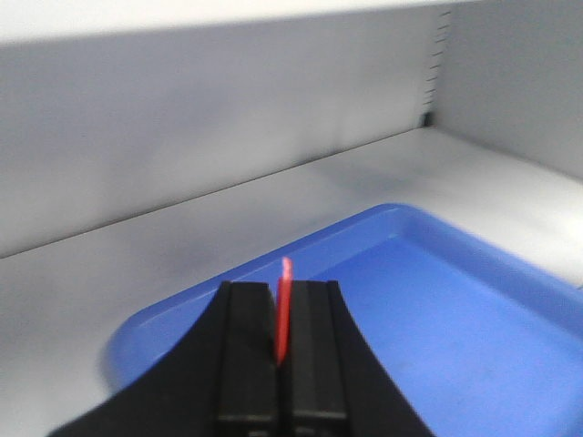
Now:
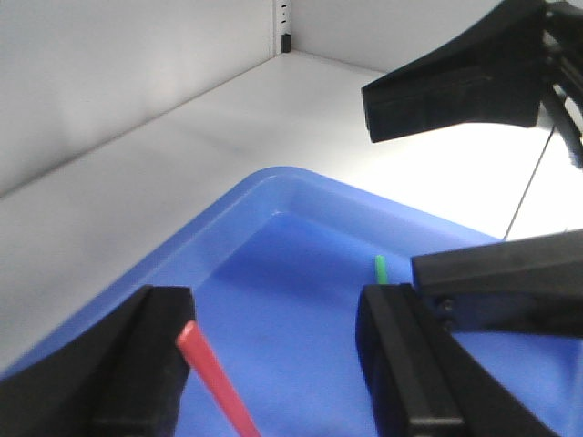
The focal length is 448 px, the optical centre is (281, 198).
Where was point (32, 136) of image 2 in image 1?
[233, 155]
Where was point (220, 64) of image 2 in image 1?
[367, 128]
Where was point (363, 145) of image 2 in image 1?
[474, 207]
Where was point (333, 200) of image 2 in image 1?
[438, 234]
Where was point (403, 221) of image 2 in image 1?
[490, 257]
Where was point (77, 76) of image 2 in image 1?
[270, 121]
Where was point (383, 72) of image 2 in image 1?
[505, 155]
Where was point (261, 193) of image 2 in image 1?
[384, 220]
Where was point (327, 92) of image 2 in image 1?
[451, 163]
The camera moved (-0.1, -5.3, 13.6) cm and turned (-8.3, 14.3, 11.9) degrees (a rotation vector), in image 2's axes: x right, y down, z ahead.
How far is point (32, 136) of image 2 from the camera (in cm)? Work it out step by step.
Match in image 1: (233, 155)
Lens distortion: small
With the camera's turn undone = (233, 155) rotated by (8.3, -14.3, -11.9) degrees = (96, 108)
Disparity in x = 96 - 32 = 64 px
Pixels from centre = 96 - 281 = -185 px
Depth = (focal length × move right - pixels from centre × move ahead) / disparity = (448 × (-0.1) - (-185) × 13.6) / 64 = (-44.8 - (-2516)) / 64 = 2471.2 / 64 = 38.6 cm
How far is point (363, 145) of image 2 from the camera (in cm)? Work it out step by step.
Match in image 1: (474, 207)
Lens distortion: small
With the camera's turn undone = (474, 207) rotated by (8.3, -14.3, -11.9) degrees = (346, 117)
Disparity in y = 117 - 145 = -28 px
Pixels from centre = 117 - 198 = -81 px
Depth = (focal length × move down - pixels from centre × move ahead) / disparity = (448 × (-5.3) - (-81) × 13.6) / (-28) = (-2374.4 - (-1101.6)) / (-28) = -1272.8 / (-28) = 45.5 cm
